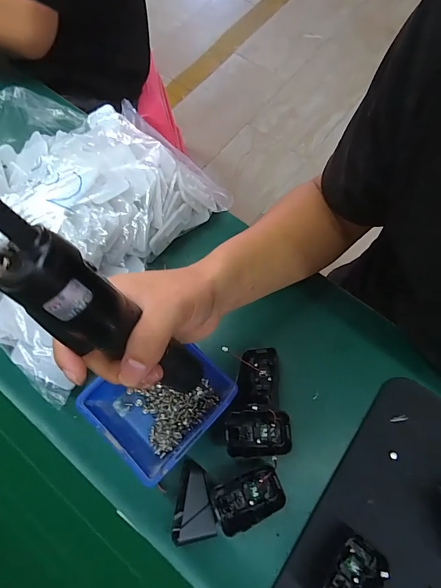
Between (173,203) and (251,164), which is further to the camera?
(251,164)

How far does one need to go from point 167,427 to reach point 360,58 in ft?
6.053

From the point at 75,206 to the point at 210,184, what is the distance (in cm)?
17.0

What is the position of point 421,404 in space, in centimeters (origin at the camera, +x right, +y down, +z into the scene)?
(21.9, 12.0, 39.1)

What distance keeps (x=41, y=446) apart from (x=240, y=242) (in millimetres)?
319

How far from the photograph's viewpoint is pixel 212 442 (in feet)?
1.288

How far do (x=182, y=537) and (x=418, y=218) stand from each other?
1.098 ft

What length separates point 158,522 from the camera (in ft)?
1.209

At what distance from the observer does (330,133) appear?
1475mm

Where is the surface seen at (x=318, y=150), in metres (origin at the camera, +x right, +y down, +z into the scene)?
(0.393, -0.575, 1.441)

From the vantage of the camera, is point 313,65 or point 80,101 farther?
point 313,65

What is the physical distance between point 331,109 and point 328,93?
87mm

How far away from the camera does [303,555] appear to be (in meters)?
0.352

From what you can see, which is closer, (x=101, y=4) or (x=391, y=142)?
(x=391, y=142)

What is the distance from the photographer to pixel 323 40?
5.428ft

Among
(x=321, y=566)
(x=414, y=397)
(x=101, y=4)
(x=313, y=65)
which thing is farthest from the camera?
(x=313, y=65)

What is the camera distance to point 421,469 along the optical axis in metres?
0.366

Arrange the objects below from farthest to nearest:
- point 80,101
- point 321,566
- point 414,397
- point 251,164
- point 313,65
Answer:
point 313,65 > point 251,164 > point 80,101 > point 414,397 > point 321,566

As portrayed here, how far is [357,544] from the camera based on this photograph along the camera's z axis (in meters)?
0.344

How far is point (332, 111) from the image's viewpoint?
59.82 inches

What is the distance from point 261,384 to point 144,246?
0.210 meters

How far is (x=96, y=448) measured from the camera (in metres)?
0.401

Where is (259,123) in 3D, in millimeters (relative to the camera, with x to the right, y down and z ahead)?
(160, -696, 1467)
